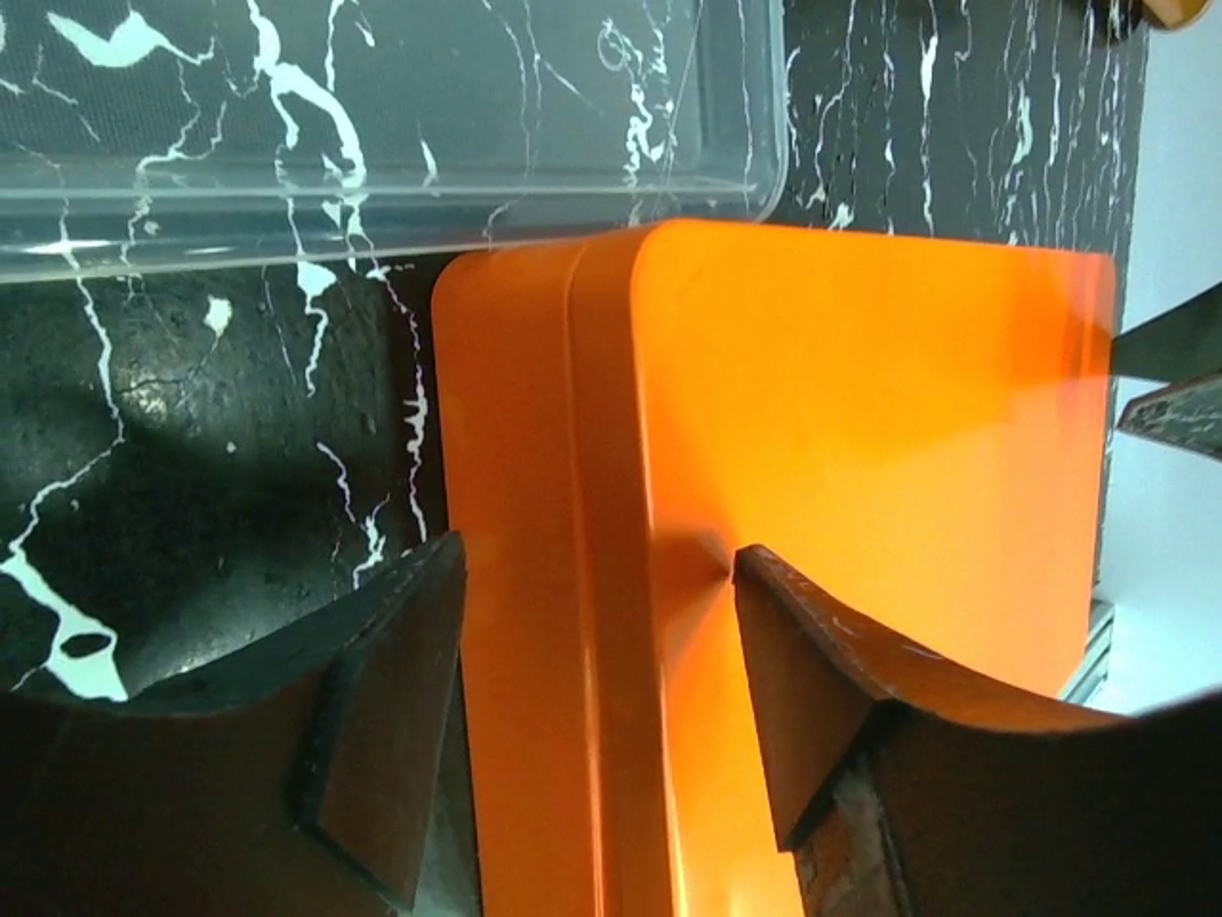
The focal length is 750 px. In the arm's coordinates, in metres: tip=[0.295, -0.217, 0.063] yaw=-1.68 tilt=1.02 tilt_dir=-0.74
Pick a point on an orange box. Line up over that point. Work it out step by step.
Orange box: at (673, 396)
Going straight down, the gripper lands at: (604, 562)
Error right in the picture ≈ 0.000 m
Error up in the picture ≈ 0.033 m
Picture right, in the arm's axes = (cos(yaw), sin(yaw)) = (cos(-1.68), sin(-1.68)) = (-0.109, -0.994)
Picture up, in the arm's axes = (-sin(yaw), cos(yaw)) = (0.994, -0.109)
Move = error right · picture right + error up · picture up = 0.000 · (-0.109, -0.994) + 0.033 · (0.994, -0.109) = (0.033, -0.004) m
New position = tip + move = (0.295, -0.217) + (0.033, -0.004) = (0.328, -0.221) m
Length of the move = √(0.033² + (-0.004)²) = 0.033 m
Lined up already (within 0.02 m)? 0.033 ≥ 0.02, so no
